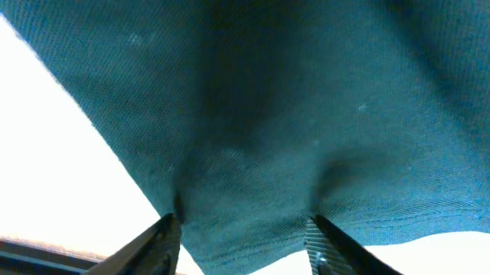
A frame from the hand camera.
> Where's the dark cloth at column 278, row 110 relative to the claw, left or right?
right
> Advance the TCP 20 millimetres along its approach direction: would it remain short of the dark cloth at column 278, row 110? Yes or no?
no
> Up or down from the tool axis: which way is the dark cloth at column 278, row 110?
up
